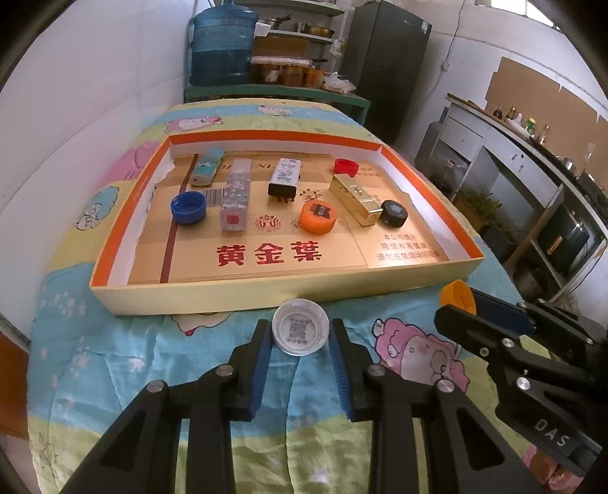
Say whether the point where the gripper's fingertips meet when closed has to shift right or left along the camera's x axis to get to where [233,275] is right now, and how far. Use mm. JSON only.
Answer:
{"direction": "left", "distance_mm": 44}

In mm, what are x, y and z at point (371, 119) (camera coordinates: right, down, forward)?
(641, -1332, 1753)

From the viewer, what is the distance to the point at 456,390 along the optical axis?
58 mm

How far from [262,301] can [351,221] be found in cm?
11.9

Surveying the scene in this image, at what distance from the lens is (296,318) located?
12.6cm

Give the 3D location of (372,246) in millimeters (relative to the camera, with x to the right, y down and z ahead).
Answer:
(61, -17, 193)

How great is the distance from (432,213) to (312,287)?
18.6 centimetres

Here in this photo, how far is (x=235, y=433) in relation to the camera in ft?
0.297

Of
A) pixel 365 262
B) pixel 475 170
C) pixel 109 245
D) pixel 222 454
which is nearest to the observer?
pixel 222 454

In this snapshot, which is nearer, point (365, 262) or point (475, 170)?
point (365, 262)

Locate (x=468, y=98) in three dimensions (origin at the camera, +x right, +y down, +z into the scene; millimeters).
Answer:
(1387, -1388, 1168)

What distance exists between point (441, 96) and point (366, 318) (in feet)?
7.688

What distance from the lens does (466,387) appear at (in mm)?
120

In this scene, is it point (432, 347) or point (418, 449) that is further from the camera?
point (432, 347)

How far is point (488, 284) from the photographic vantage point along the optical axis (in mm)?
195

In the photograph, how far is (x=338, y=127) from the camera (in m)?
0.434

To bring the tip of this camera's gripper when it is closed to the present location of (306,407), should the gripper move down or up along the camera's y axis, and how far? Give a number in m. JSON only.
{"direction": "down", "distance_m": 0.040}

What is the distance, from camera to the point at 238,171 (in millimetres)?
191

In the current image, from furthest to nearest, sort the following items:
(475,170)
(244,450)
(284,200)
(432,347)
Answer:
(475,170) → (284,200) → (432,347) → (244,450)

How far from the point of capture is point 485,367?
131 mm

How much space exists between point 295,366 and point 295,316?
0.028 meters

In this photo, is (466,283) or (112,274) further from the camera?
(466,283)

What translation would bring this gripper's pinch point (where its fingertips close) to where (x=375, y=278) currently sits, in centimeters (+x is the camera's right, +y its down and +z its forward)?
(4.6, -2.7, 0.9)

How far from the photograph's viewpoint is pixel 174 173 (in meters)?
0.219

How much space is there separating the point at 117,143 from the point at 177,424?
402mm

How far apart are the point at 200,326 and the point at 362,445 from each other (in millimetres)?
113

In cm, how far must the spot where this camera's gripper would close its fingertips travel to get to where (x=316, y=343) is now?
1.4
